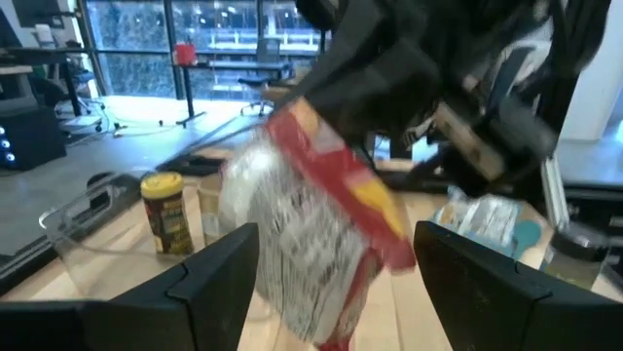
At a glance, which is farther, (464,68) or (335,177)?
(464,68)

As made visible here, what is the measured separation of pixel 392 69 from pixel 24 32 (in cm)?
458.5

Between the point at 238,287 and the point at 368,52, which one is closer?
the point at 238,287

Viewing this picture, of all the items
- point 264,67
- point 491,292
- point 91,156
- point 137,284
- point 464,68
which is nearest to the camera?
point 491,292

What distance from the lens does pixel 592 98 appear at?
3.06 meters

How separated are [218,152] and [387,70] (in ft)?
2.29

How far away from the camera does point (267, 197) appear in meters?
0.12

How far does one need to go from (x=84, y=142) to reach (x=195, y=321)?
448.8 centimetres

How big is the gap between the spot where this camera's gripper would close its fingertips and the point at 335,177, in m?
0.02

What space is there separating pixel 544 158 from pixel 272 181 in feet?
0.39

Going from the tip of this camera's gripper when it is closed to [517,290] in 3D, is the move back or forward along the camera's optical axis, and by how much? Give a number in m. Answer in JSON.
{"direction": "back", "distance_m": 0.048}

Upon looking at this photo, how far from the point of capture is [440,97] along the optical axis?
0.541 feet

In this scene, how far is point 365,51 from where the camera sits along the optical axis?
16.1 cm

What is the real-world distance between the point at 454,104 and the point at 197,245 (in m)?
0.40

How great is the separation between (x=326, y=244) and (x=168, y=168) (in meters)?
0.66

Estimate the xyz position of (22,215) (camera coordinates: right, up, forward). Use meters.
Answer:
(-2.055, -0.264, 2.204)

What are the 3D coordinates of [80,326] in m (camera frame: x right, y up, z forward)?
(-0.026, -0.017, 0.035)

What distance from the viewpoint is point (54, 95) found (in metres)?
3.73

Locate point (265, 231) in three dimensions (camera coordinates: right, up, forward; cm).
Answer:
(-1.8, -2.0, 12.0)

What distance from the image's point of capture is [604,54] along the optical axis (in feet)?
9.55

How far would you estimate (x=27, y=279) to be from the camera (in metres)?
0.39

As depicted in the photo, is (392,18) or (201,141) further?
(201,141)

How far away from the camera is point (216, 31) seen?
13.447ft

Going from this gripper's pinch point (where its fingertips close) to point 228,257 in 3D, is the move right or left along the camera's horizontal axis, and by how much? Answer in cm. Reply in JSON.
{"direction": "left", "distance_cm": 3.1}

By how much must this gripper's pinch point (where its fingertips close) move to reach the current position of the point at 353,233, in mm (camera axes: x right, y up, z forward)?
(4, 0, 0)

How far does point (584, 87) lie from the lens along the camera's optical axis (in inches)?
119.85

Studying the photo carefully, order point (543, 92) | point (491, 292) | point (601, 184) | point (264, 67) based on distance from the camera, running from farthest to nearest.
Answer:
point (264, 67) → point (601, 184) → point (543, 92) → point (491, 292)
